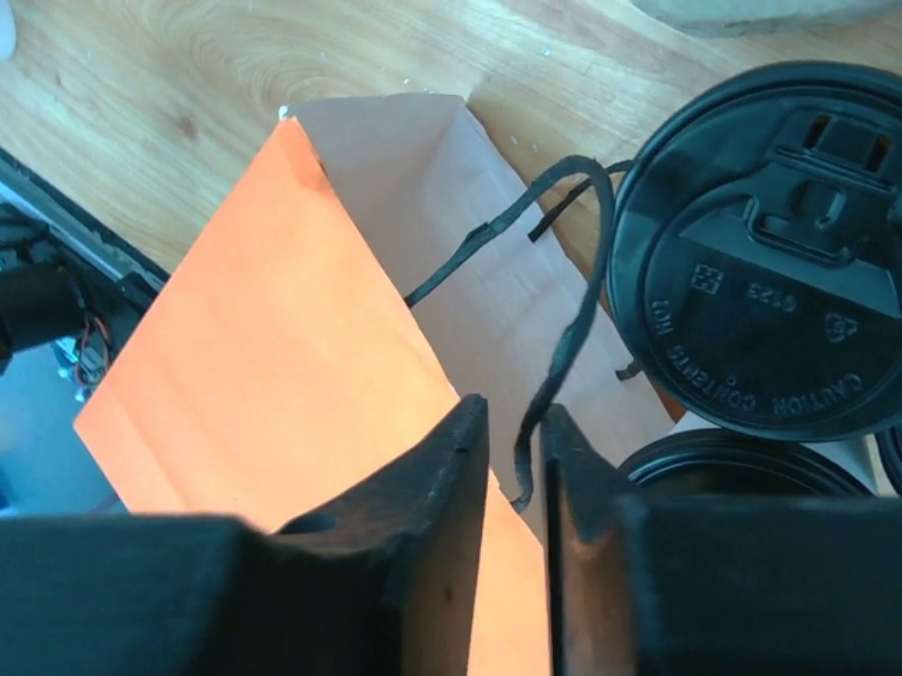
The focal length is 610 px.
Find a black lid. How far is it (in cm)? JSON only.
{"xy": [815, 260], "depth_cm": 13.6}
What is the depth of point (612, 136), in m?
0.258
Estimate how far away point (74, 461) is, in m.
0.613
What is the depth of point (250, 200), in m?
0.215
